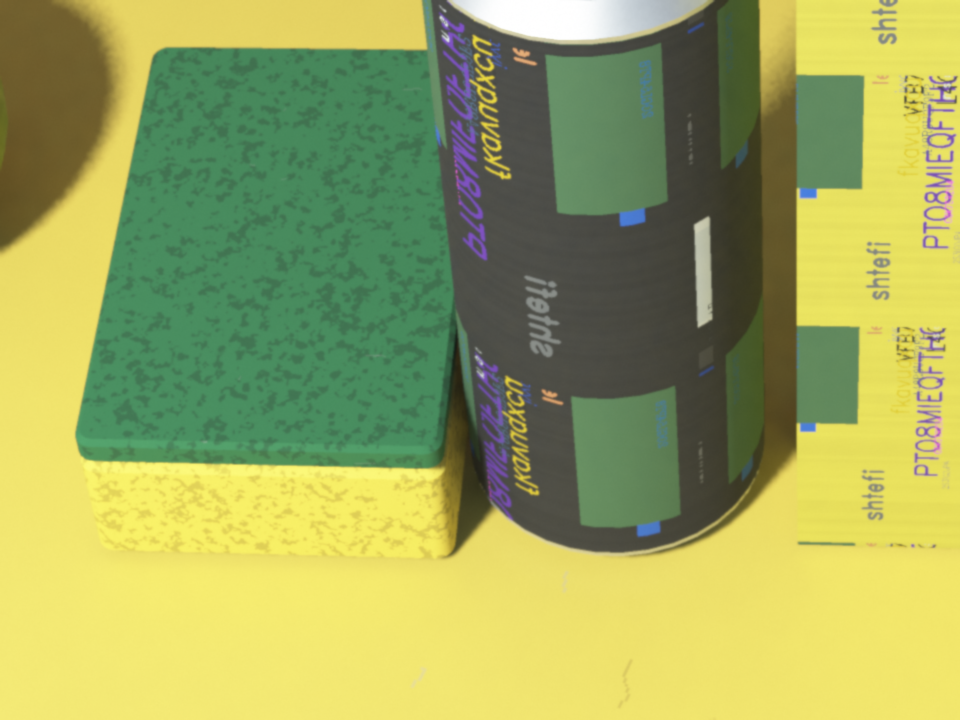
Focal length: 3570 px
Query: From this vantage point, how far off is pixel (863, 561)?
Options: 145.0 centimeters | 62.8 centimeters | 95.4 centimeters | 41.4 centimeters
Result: 62.8 centimeters
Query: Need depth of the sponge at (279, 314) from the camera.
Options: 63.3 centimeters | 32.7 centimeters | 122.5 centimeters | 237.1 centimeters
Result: 63.3 centimeters
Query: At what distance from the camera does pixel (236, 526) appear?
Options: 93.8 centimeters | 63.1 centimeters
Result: 63.1 centimeters
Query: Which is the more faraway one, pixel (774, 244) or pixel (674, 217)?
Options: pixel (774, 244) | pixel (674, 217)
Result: pixel (774, 244)
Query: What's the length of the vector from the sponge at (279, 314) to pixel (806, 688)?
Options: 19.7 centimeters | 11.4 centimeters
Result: 11.4 centimeters
